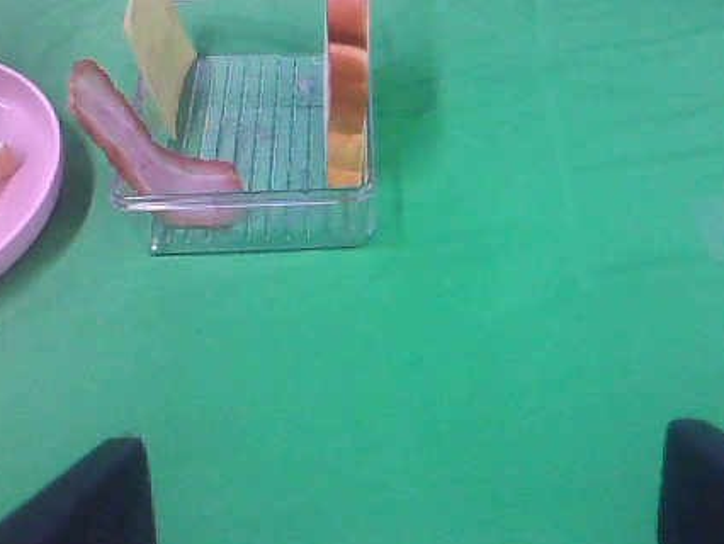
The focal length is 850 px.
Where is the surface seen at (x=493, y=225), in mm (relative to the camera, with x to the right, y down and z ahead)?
(73, -26, 466)

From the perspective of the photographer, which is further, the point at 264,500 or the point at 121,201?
the point at 121,201

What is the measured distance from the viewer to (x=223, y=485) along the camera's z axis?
1.231ft

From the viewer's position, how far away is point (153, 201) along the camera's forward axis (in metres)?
0.437

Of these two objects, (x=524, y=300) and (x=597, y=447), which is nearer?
(x=597, y=447)

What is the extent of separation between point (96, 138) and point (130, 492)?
34.1 centimetres

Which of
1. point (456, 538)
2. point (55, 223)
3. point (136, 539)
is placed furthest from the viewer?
point (55, 223)

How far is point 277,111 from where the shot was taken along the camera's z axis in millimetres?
533

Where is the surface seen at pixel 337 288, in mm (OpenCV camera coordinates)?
(-13, 8, 442)

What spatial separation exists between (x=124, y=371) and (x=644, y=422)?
246mm

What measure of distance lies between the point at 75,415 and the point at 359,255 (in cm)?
16.0

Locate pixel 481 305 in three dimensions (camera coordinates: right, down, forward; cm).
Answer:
(6.1, 1.7, 43.1)

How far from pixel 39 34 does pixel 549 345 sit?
1.332 feet

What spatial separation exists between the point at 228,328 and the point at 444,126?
0.189 metres

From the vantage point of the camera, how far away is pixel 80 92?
413 millimetres

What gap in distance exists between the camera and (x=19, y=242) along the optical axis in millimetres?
441

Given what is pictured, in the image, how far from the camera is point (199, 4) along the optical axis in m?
0.607

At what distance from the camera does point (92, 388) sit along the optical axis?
16.13 inches

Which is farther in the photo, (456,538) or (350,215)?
(350,215)

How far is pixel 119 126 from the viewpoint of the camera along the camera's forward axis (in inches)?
17.23

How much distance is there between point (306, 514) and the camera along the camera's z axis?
0.365 metres

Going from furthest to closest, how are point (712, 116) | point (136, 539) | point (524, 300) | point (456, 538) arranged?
1. point (712, 116)
2. point (524, 300)
3. point (456, 538)
4. point (136, 539)

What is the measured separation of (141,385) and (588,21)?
38.5 cm
